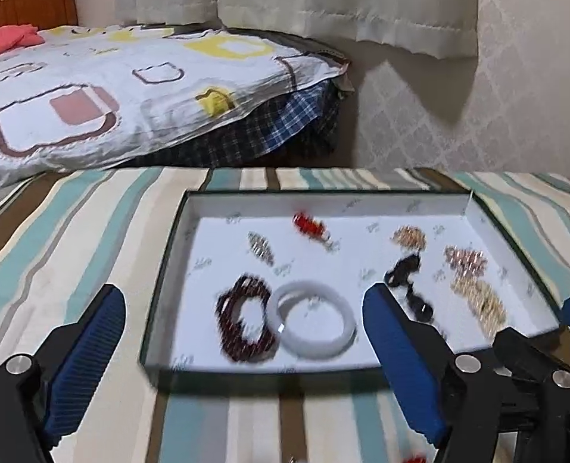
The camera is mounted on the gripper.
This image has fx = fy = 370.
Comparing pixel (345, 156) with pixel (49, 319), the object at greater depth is pixel (345, 156).
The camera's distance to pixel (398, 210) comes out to 15.7 inches.
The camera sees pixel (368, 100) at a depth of 39.8 inches.
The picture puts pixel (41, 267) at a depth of 11.8 inches.
